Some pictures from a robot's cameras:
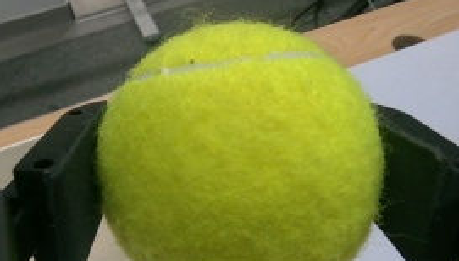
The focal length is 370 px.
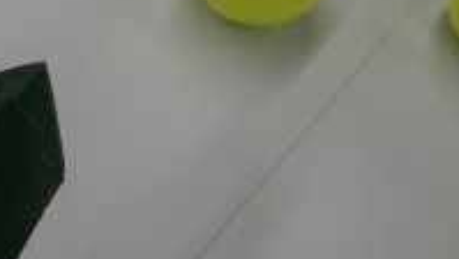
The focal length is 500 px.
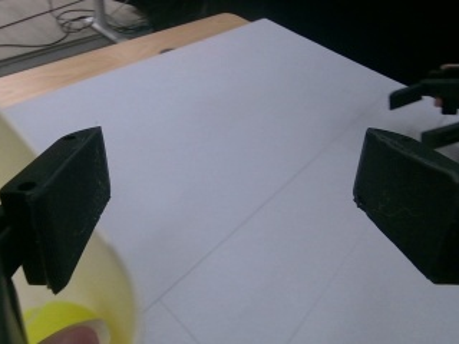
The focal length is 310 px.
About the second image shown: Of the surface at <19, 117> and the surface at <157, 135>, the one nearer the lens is the surface at <19, 117>.
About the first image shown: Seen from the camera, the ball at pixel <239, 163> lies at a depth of 7.2 centimeters.
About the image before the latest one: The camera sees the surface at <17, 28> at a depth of 21.0 centimeters.
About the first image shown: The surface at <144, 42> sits 157.3 centimeters from the camera.
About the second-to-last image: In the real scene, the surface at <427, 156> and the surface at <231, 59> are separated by 9.3 centimeters, point to point.
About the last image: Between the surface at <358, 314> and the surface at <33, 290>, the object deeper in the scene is the surface at <358, 314>.
